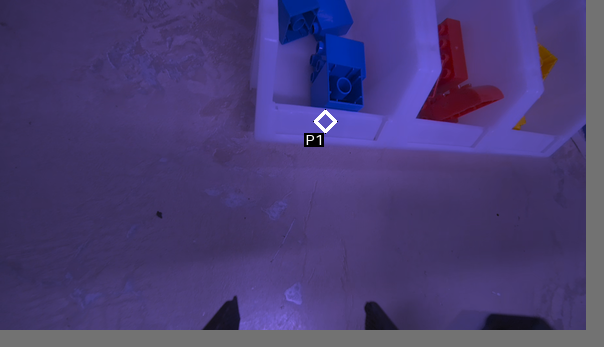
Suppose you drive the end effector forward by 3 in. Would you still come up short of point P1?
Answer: yes
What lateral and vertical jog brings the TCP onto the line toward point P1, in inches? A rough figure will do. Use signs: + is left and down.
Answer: -1, -2
